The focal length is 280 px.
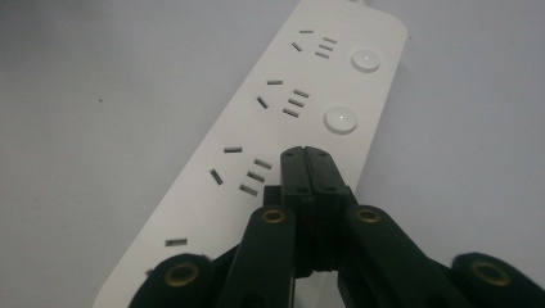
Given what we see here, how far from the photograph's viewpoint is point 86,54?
0.19m

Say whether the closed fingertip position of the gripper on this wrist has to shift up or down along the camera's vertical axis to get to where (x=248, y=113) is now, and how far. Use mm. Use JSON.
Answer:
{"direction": "up", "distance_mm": 25}

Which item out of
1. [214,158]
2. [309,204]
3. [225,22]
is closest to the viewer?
[309,204]

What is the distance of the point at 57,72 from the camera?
177mm

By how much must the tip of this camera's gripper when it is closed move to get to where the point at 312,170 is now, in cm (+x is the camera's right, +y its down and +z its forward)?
(0.4, -0.2, -2.7)

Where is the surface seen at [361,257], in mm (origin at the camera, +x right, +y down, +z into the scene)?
(20, 23, 61)

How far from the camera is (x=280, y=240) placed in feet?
0.20

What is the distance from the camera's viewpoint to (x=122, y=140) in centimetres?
15.6

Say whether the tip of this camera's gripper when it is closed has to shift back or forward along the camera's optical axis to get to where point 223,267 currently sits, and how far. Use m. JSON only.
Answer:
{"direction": "back", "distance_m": 0.047}

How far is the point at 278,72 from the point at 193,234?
0.288 feet

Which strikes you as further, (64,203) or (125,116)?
(125,116)

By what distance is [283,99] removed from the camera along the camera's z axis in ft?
0.44

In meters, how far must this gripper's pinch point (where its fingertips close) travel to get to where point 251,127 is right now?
0.03

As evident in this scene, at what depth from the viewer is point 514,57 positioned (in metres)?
0.20

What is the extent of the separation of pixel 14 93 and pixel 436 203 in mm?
251

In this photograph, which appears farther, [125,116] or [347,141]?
[125,116]

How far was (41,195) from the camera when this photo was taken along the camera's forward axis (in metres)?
0.14

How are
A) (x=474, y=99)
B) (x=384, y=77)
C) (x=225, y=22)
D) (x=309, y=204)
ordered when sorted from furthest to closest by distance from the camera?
(x=225, y=22), (x=474, y=99), (x=384, y=77), (x=309, y=204)

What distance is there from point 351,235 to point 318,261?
0.01 meters

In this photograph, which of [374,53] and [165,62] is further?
[165,62]

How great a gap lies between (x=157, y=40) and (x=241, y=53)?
60 mm

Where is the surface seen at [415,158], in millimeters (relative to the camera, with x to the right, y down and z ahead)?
(82, 3, 158)

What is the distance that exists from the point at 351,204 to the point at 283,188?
1.9 cm

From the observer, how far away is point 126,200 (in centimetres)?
13.9

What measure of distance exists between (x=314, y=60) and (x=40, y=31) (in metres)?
0.19

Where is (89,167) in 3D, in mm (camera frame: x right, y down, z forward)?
(-97, 7, 147)

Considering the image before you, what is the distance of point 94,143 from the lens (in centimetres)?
15.4
